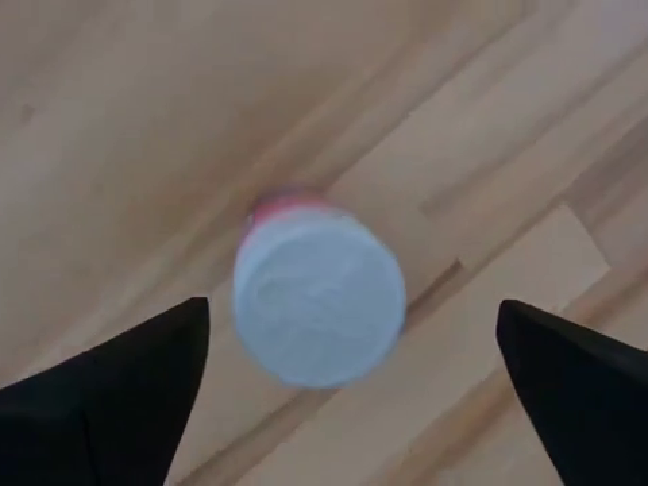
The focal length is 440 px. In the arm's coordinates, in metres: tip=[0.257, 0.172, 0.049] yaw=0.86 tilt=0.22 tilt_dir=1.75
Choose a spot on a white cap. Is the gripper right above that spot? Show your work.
White cap: at (317, 281)
Where the gripper would land: (363, 323)
Offset right in the picture ≈ -0.013 m
Offset up in the picture ≈ 0.015 m
Picture right, in the arm's axes = (cos(yaw), sin(yaw)) = (cos(0.86), sin(0.86)) = (0.652, 0.758)
Picture up, in the arm's axes = (-sin(yaw), cos(yaw)) = (-0.758, 0.652)
Move = offset right * picture right + offset up * picture up = -0.013 * (0.652, 0.758) + 0.015 * (-0.758, 0.652) = (-0.020, 0.000) m
New position = tip + move = (0.257, 0.172) + (-0.020, 0.000) = (0.237, 0.172) m
Distance to move = sqrt((-0.020)^2 + 0.000^2) = 0.02000 m
Lined up (within 0.02 m)? 0.02000 >= 0.02, so no
